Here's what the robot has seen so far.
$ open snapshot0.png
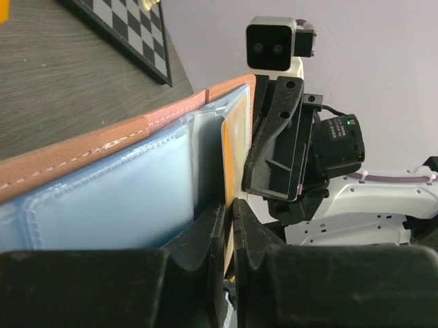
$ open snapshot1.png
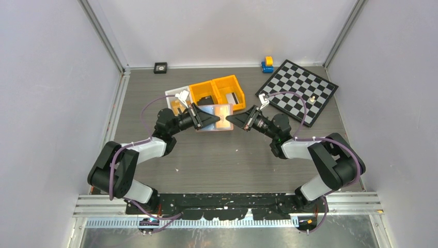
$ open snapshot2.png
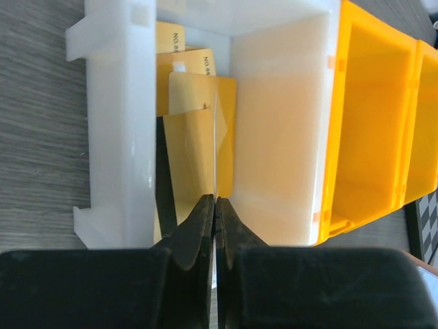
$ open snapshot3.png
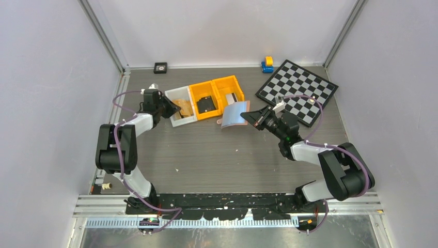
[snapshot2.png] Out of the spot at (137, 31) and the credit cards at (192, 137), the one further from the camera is the credit cards at (192, 137).
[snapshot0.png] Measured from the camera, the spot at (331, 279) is 31 mm away.
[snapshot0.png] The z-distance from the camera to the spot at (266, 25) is 251 mm.
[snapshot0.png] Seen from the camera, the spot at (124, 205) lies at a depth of 88 mm.
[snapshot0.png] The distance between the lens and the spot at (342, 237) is 477 mm.
